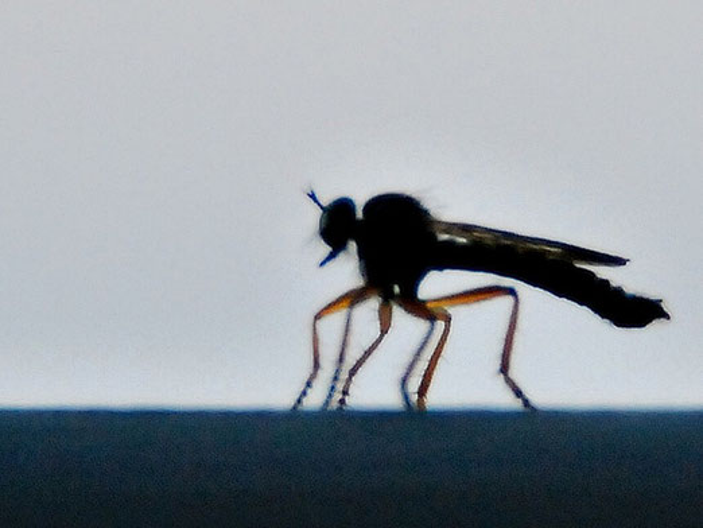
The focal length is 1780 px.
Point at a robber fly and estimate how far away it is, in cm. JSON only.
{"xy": [441, 248], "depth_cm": 7.5}
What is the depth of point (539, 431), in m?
0.039
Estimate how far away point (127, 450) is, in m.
0.038
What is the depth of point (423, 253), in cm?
7.4
